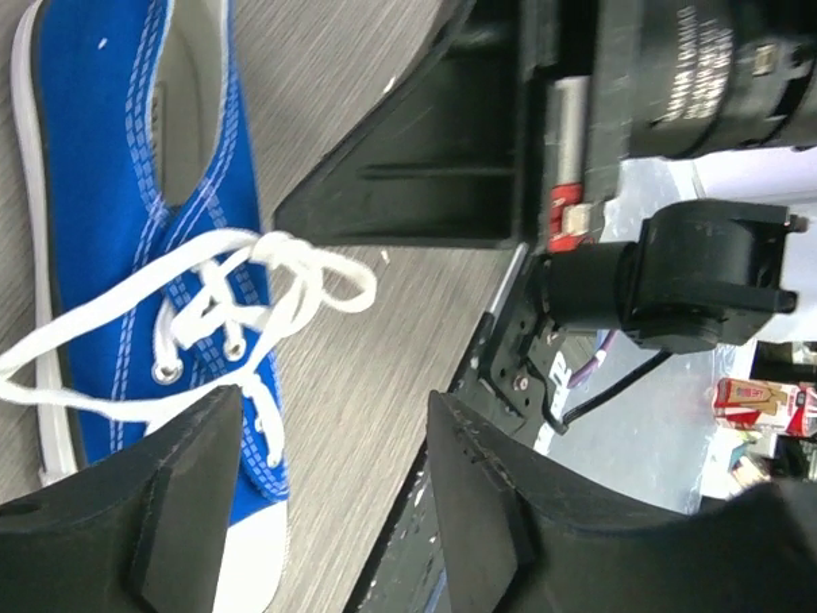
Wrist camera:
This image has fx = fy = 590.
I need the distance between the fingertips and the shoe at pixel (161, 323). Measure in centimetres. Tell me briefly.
Something like 7.2cm.

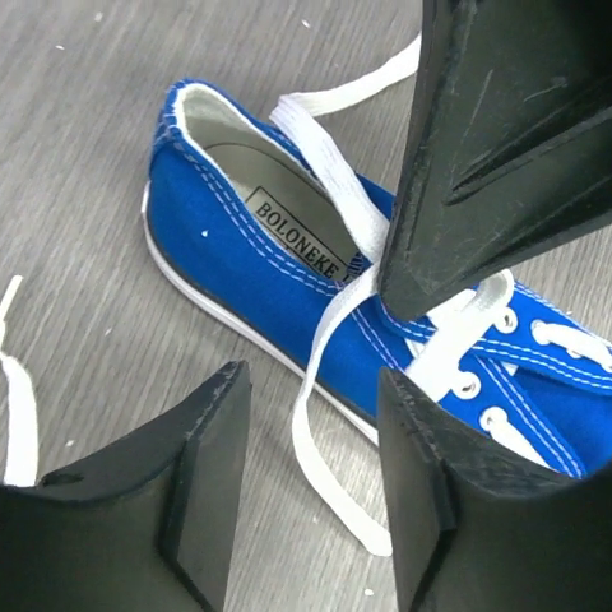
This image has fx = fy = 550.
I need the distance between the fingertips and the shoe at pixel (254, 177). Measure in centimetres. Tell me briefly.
Something like 7.7cm.

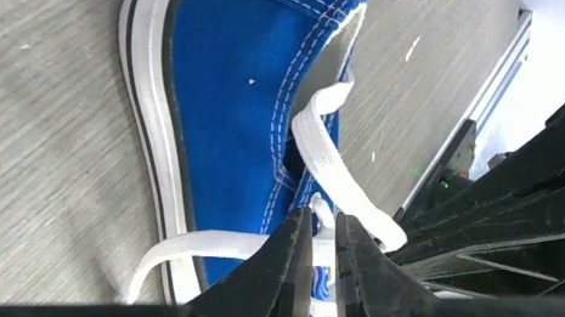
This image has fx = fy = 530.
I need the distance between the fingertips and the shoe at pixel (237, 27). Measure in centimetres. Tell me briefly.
Something like 6.7cm.

